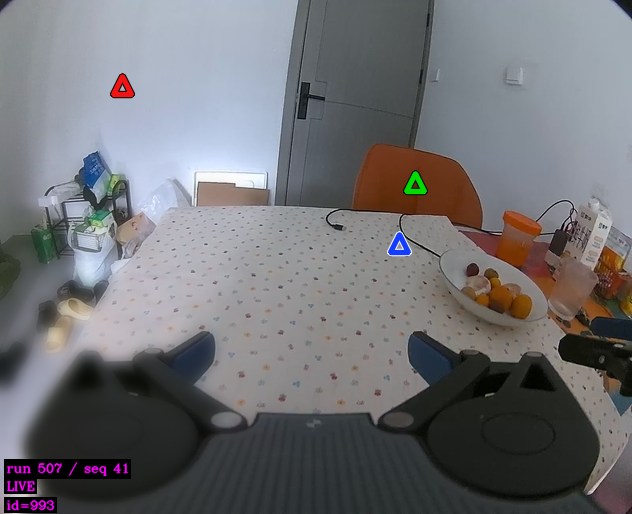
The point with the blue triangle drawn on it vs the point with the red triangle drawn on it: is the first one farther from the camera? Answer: nope
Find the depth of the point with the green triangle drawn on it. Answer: 91 cm
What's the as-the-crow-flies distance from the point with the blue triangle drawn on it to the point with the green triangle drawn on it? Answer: 44 cm
